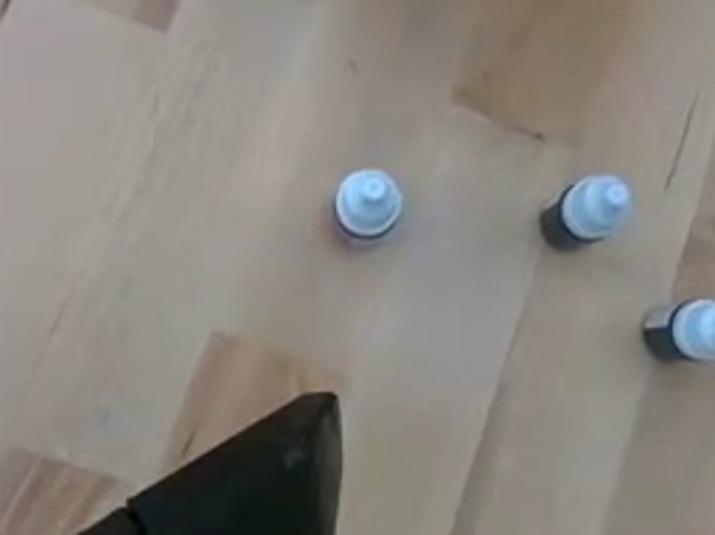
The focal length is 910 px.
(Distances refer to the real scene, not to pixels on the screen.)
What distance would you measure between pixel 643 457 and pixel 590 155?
3.94 inches

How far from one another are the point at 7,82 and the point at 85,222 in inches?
1.84

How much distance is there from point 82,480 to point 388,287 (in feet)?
0.34

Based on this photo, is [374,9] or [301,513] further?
[374,9]

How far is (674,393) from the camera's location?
28.4 centimetres

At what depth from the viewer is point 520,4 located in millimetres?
296

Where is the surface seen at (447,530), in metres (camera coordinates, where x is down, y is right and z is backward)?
(0.080, 0.028, -0.275)

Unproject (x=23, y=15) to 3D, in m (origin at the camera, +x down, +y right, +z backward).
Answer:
(-0.074, -0.096, -0.285)

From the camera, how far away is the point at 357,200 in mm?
247

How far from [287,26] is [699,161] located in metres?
0.14

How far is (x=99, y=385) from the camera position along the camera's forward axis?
274 mm

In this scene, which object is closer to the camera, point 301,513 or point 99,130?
point 301,513

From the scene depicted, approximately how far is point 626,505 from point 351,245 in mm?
120

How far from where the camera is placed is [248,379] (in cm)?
27.7

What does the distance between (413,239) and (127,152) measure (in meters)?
0.09

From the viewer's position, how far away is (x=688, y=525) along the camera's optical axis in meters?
0.28

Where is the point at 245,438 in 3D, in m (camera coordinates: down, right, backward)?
(0.017, -0.011, -0.093)

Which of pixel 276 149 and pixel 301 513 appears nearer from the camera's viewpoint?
pixel 301 513

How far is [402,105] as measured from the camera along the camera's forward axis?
0.949ft

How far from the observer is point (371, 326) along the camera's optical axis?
281mm

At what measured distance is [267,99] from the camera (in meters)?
0.29
